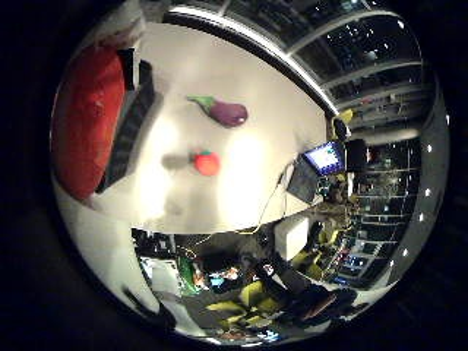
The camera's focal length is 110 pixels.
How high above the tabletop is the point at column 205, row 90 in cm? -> The point at column 205, row 90 is 0.0 centimetres above the tabletop.
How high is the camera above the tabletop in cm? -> The camera is 40.4 centimetres above the tabletop.
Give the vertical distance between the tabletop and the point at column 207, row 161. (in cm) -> Measured up from the tabletop, the point at column 207, row 161 is at 6.5 centimetres.
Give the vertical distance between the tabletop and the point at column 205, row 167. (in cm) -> The point at column 205, row 167 is 6.2 centimetres above the tabletop.
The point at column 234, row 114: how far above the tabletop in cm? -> Measured up from the tabletop, the point at column 234, row 114 is at 7.5 centimetres.
